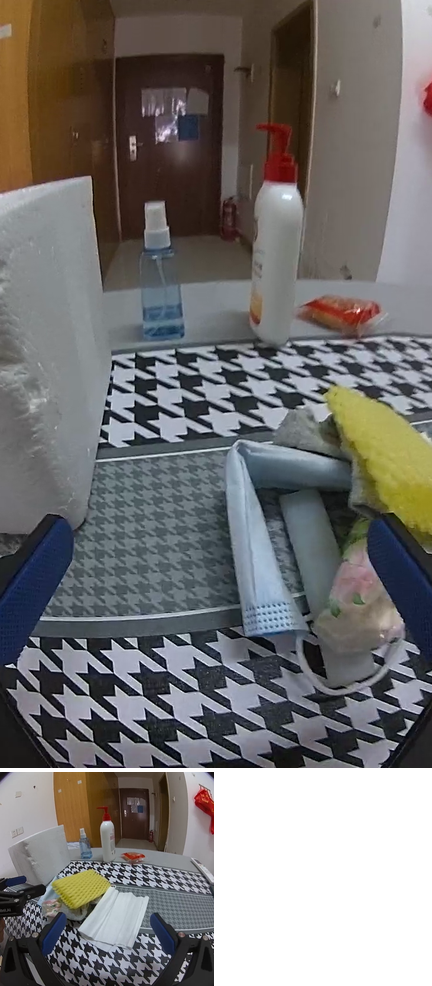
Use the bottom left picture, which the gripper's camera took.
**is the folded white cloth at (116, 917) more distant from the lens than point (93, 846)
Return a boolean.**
false

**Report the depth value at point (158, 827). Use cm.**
235.3 cm

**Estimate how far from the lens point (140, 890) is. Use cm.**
23.2 cm

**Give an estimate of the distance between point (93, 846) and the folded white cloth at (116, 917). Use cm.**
146.2 cm

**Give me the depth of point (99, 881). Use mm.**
207 mm

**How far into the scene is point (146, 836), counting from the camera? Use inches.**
130.7 in

